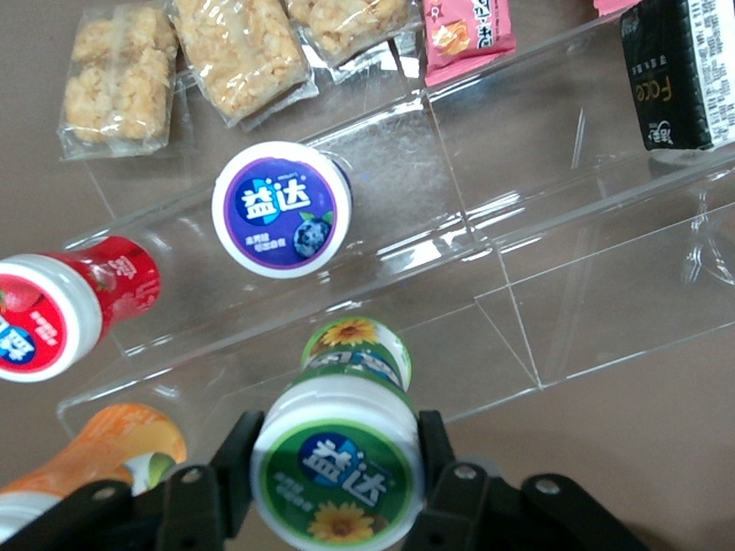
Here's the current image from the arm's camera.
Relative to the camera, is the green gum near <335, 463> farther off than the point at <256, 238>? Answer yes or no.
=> no
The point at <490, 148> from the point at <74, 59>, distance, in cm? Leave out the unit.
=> 29.2
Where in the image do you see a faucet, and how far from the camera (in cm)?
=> not visible
